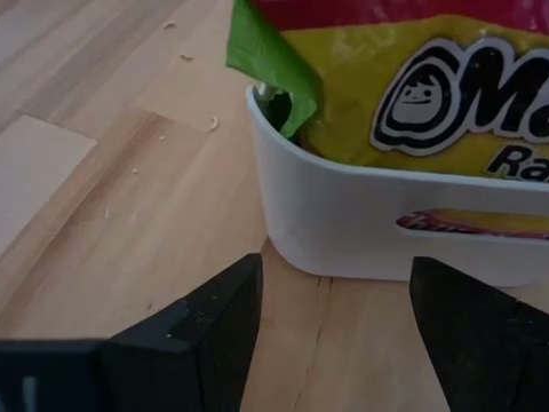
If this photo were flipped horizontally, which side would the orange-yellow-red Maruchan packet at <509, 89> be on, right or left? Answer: left
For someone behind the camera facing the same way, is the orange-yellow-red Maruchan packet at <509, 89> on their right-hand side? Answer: yes
